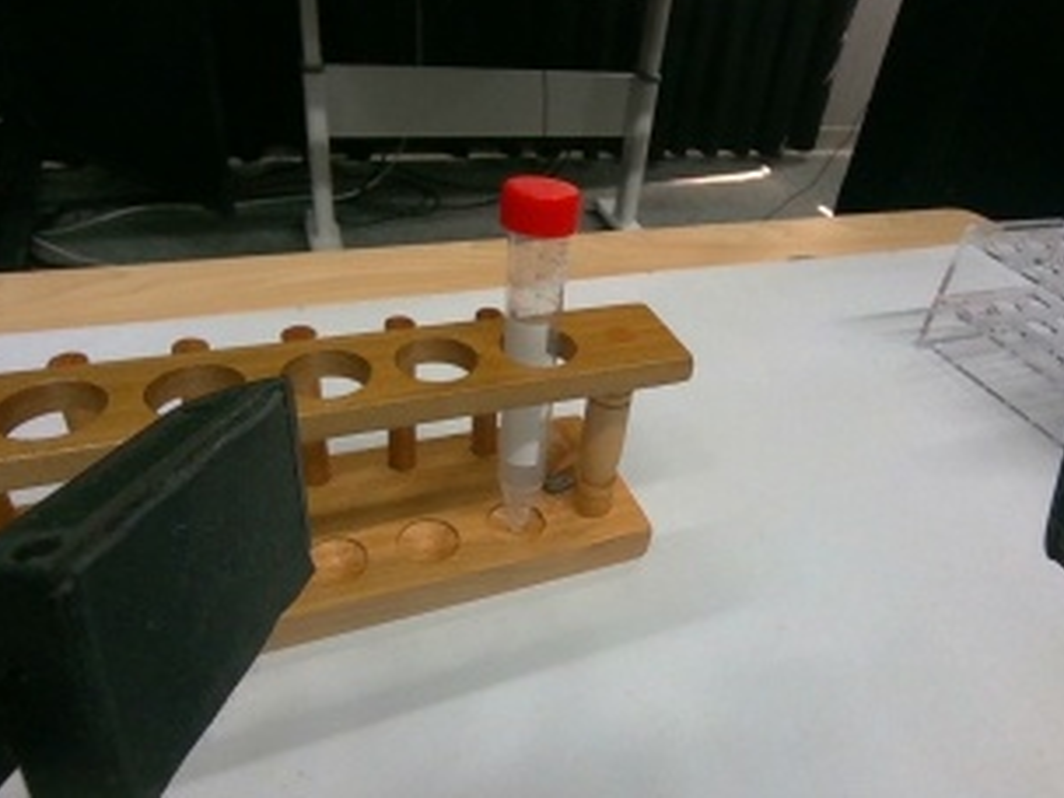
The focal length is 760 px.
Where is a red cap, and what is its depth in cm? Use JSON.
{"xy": [540, 197], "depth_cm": 19.5}
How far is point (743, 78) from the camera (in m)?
2.397
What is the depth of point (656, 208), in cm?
214.6
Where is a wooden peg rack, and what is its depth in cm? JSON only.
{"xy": [418, 551], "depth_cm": 24.6}
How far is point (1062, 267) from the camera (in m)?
0.374
